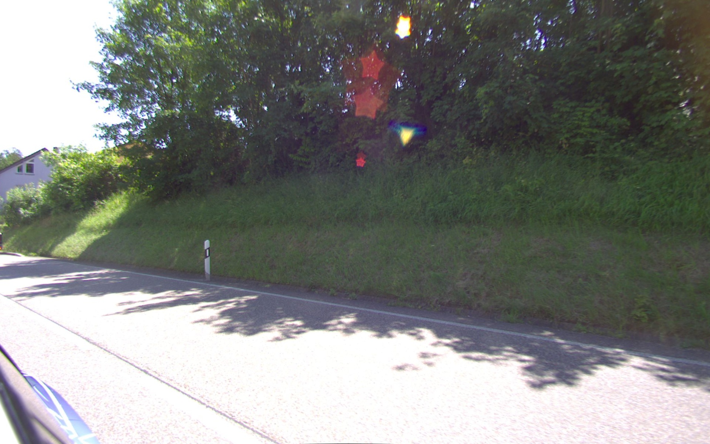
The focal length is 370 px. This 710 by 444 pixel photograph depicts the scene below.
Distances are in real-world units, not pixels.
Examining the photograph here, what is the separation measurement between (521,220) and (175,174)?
63.6 feet

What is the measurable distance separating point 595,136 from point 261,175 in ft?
37.2

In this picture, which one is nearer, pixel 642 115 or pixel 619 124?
pixel 619 124

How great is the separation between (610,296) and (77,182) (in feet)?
91.4

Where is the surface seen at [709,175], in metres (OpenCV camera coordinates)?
(6.17, -0.76, 6.33)

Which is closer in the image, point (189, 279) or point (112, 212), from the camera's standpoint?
point (189, 279)

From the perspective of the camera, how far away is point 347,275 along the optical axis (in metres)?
8.34

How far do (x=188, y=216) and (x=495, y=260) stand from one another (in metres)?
12.6

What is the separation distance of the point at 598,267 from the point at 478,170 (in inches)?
146

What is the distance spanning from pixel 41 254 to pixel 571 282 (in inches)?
983

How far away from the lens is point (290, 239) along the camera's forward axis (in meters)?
10.8

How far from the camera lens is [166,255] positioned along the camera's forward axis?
1360cm

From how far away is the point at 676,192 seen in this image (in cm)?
624

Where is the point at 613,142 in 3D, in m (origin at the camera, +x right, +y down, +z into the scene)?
(5.80, -1.66, 8.09)

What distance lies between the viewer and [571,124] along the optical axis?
8.37 metres

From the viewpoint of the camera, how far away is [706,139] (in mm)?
7405

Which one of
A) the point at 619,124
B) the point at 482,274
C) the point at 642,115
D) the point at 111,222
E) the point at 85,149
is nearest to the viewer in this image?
the point at 482,274

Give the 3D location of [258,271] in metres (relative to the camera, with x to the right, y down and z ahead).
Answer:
(-2.49, 1.35, 10.07)

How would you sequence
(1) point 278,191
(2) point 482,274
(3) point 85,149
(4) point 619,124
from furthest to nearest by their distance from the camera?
(3) point 85,149 > (1) point 278,191 > (4) point 619,124 > (2) point 482,274

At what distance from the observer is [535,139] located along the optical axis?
943 centimetres

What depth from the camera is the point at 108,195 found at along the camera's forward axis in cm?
2384

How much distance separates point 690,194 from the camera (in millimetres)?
6254

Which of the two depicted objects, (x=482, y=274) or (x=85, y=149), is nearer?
(x=482, y=274)
